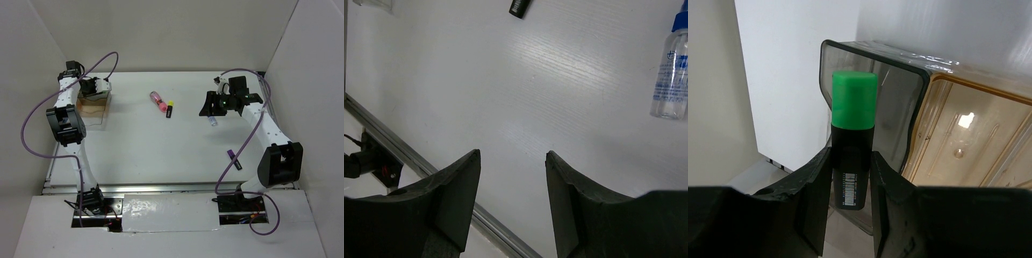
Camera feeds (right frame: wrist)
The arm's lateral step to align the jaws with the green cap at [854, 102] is 0.3cm to the right.
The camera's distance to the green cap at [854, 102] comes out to 11.4cm.
